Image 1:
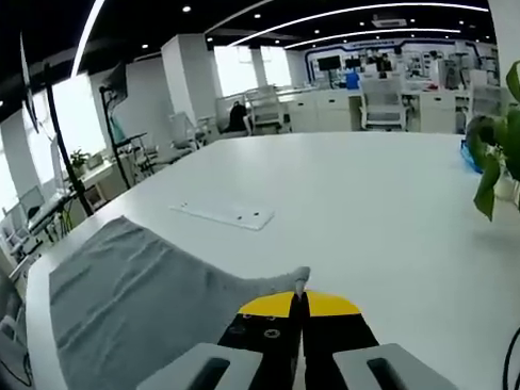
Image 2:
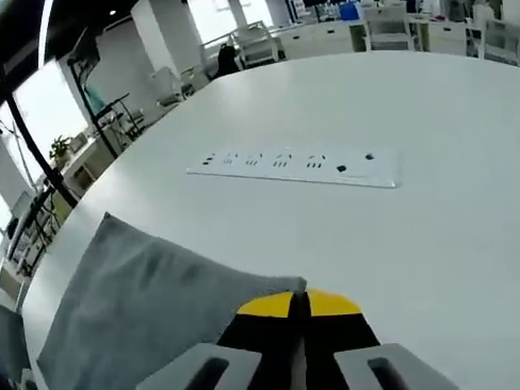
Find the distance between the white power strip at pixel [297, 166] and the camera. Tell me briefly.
Approximately 0.25 meters.

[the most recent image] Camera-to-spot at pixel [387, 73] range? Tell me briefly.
Roughly 0.38 meters from the viewpoint.

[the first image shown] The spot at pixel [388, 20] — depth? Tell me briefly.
Approximately 3.82 meters.

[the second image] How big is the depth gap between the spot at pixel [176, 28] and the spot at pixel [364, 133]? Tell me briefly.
Estimated 2.94 meters.

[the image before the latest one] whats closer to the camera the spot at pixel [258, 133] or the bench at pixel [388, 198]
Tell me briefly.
The bench at pixel [388, 198], I think.

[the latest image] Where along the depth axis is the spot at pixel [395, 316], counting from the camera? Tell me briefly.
Somewhere near 0.11 meters.

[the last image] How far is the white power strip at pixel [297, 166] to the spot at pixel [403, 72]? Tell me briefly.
About 0.38 meters, straight-line.

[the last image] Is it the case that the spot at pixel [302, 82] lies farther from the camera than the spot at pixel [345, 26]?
no

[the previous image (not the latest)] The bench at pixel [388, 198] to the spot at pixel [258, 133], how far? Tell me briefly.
About 2.73 meters apart.

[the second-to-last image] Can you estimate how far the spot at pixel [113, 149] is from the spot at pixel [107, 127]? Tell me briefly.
I'd say 0.21 meters.

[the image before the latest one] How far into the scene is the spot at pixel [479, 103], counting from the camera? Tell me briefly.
Close to 1.21 meters.

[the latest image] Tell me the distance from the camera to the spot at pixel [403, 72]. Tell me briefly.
Around 0.37 meters.

